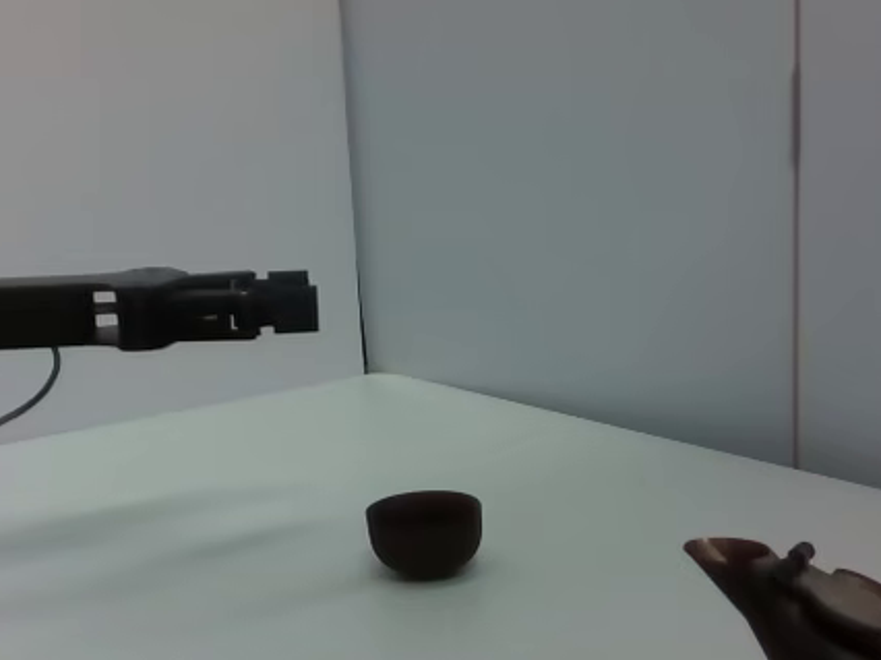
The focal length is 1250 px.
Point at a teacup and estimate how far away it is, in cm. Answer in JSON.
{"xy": [424, 534], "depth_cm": 52.7}
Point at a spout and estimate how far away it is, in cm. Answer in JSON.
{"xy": [813, 609], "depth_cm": 27.5}
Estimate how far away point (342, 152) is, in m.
0.938
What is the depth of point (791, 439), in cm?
67.9
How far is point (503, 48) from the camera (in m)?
0.792
